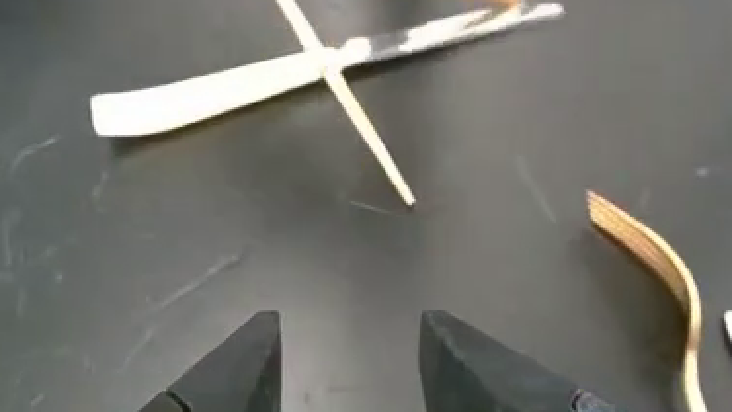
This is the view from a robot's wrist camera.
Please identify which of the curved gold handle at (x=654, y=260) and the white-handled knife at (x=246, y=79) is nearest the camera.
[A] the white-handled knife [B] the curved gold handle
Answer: B
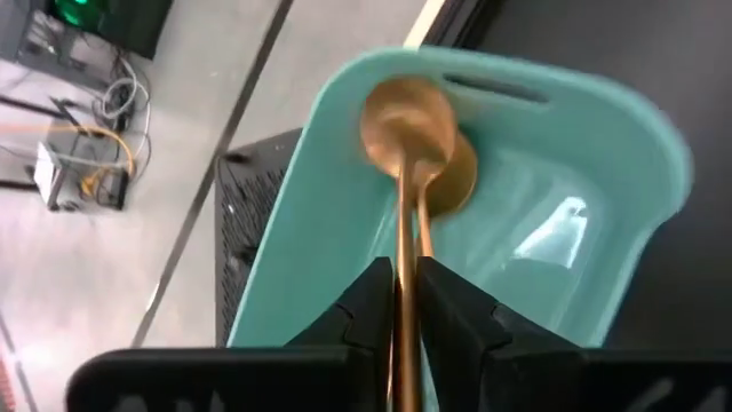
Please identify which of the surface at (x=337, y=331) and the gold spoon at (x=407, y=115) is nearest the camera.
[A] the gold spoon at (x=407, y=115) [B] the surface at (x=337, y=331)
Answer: B
